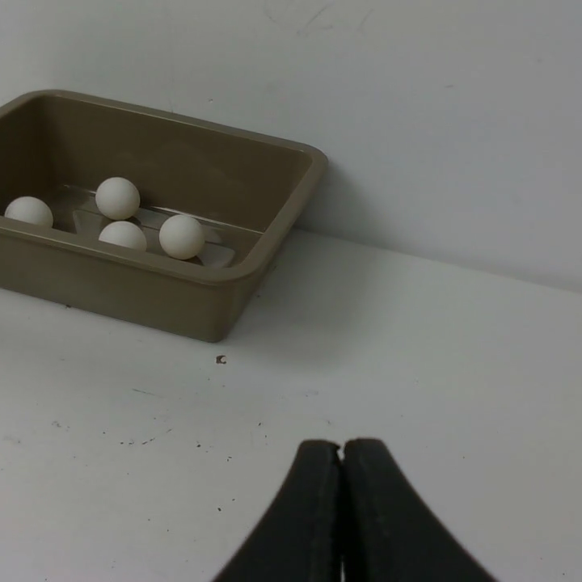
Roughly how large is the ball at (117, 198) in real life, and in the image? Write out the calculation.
Physical span ≈ 4.0 cm
Endpoints: (97, 188), (137, 208)
Span in the image = √((137 − 97)² + (208 − 188)²) = 45 px
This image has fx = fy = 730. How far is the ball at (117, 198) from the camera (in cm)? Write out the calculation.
Distance = focal length × physical span / span in the image = 730 × 4.0 / 45 = 64.9 cm
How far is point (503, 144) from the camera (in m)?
0.623
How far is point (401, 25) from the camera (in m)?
0.589
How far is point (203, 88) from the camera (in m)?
0.672
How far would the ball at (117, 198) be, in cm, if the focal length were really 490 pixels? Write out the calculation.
Distance = focal length × physical span / span in the image = 490 × 4.0 / 45 = 43.6 cm
